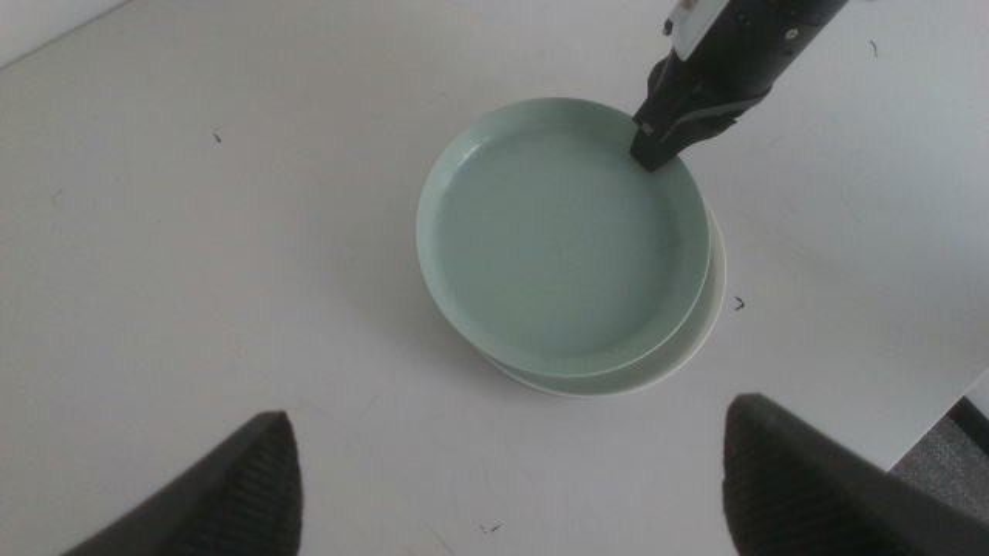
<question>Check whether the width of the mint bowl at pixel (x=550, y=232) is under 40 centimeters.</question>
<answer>yes</answer>
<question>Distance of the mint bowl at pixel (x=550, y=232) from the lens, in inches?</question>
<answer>17.2 inches</answer>
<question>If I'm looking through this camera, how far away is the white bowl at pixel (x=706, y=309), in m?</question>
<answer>0.434 meters</answer>
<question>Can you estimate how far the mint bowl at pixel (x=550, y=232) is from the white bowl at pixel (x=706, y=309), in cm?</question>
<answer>10.8 centimeters</answer>
